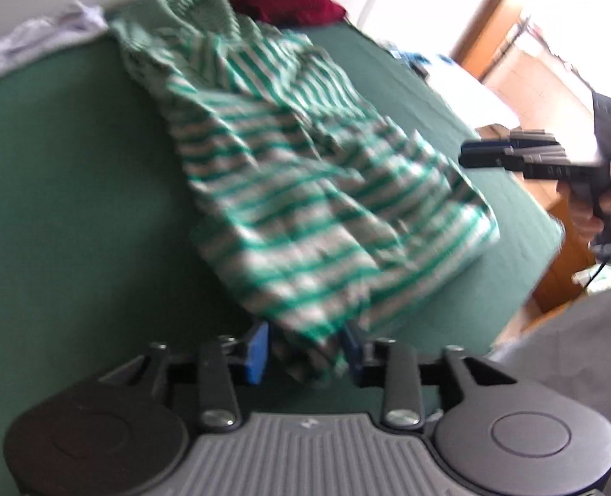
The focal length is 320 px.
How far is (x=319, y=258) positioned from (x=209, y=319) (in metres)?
0.075

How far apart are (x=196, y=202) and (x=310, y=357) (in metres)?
0.136

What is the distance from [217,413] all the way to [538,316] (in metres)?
1.835

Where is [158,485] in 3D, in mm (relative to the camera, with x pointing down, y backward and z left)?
(41, -38, 26)

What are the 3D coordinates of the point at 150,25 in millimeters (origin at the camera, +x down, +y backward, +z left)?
(-353, -356, 246)

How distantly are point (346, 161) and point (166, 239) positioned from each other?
0.158 metres

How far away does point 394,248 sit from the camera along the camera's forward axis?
213 millimetres

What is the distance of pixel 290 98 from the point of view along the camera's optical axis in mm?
272

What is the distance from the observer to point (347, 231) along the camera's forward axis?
0.672ft

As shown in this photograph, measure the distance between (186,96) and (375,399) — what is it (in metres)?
0.273

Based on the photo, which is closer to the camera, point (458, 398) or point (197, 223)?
point (458, 398)

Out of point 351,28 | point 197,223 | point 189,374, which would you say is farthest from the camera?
point 351,28

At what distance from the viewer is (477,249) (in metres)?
0.248

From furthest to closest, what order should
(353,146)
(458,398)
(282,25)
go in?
(282,25), (353,146), (458,398)

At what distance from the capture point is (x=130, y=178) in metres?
0.213

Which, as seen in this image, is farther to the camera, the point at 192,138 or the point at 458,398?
the point at 192,138

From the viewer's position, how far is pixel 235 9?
0.430 m

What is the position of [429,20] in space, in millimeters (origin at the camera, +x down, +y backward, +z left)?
(-900, -919, -480)

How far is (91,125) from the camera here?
23.1 cm

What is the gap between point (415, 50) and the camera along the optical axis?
99.2cm

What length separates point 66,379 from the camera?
0.427 ft

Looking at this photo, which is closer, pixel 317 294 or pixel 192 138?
pixel 317 294

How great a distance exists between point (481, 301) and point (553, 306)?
5.110ft
